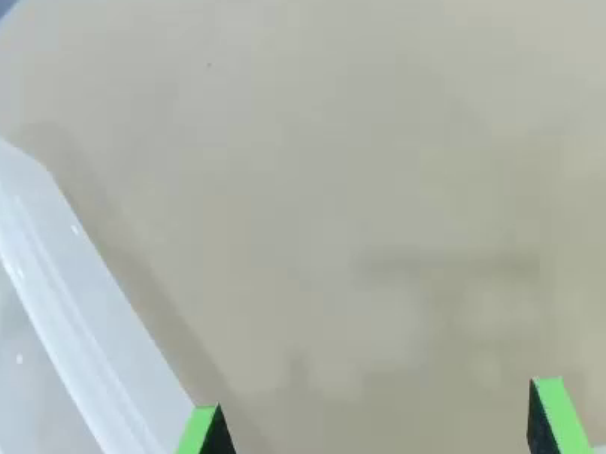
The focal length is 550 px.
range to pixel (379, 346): 0.243 m
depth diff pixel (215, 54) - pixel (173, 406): 0.061 m
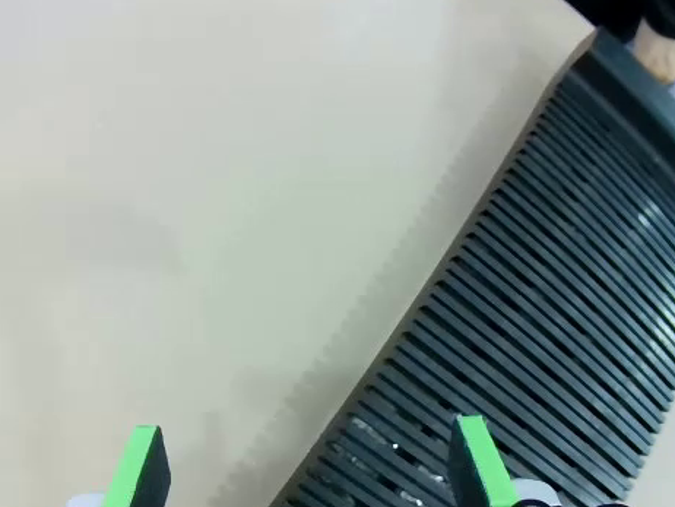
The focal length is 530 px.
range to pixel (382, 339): 0.267 m
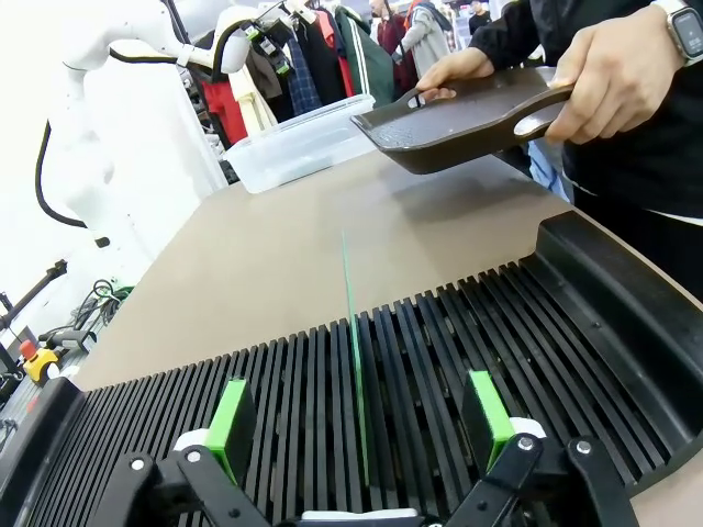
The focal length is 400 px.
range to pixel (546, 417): 0.159 m
